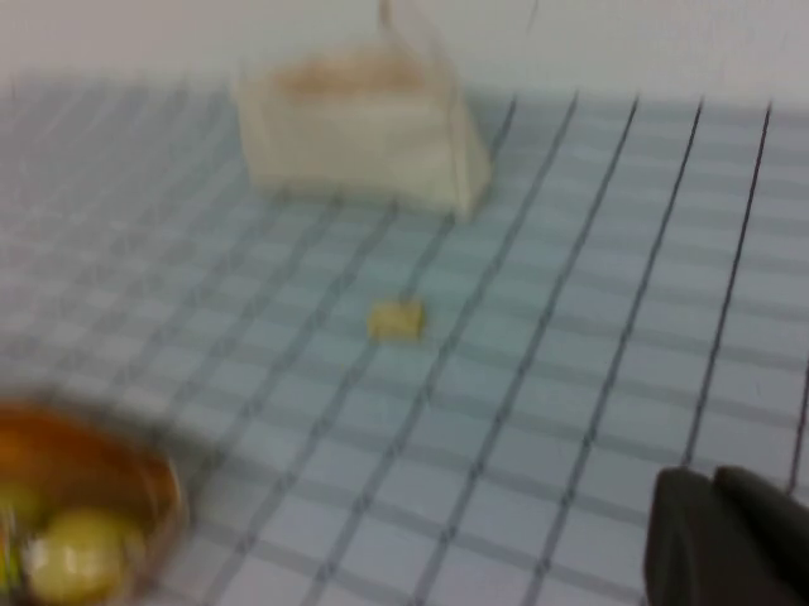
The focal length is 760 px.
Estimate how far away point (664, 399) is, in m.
0.438
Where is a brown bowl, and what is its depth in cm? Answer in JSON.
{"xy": [90, 500], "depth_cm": 43.0}
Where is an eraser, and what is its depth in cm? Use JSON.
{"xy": [395, 320], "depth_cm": 50.1}
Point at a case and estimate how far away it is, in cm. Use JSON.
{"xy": [359, 133], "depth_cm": 53.6}
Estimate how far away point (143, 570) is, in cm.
39.3
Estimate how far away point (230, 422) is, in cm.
46.8
